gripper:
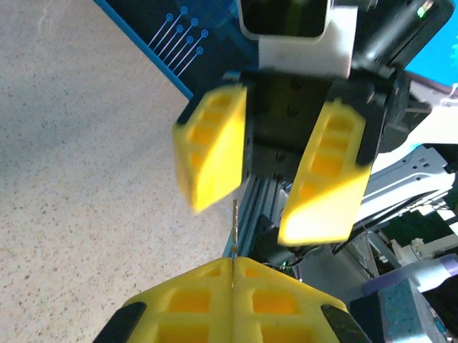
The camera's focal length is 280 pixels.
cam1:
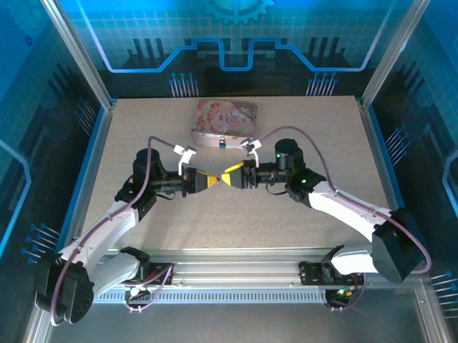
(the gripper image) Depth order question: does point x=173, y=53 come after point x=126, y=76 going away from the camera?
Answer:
yes
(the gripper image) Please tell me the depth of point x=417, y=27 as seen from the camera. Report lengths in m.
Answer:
Point x=417, y=27 sits 0.179 m from the camera.
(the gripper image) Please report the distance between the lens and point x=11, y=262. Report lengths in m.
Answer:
The camera sees point x=11, y=262 at a depth of 0.256 m.
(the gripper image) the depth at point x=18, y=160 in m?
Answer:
The camera is separated from point x=18, y=160 by 0.314 m.
